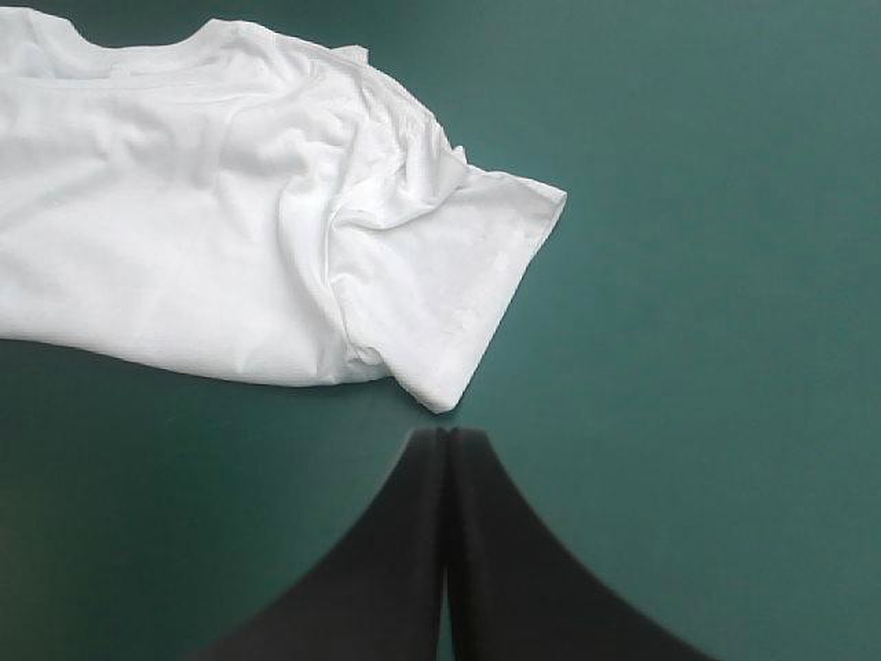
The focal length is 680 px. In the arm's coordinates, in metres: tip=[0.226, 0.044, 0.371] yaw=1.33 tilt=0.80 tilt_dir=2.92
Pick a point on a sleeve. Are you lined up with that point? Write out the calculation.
Sleeve: pixel (453, 262)
Going straight down, the gripper lands at: (440, 573)
Gap right in the image ≈ 0.004 m
Gap up in the image ≈ 0.197 m
Image right, in the arm's axes = (cos(yaw), sin(yaw)) = (cos(1.33), sin(1.33)) = (0.238, 0.971)
Image up, in the arm's axes = (-sin(yaw), cos(yaw)) = (-0.971, 0.238)
Move = gap right × image right + gap up × image up = 0.004 × (0.238, 0.971) + 0.197 × (-0.971, 0.238) = (-0.190, 0.051) m
Target = tip + move = (0.226, 0.044) + (-0.190, 0.051) = (0.036, 0.095) m
Length of the move = √((-0.190)² + 0.051²) = 0.197 m
Lined up (within 0.02 m)? 0.197 ≥ 0.02, so no
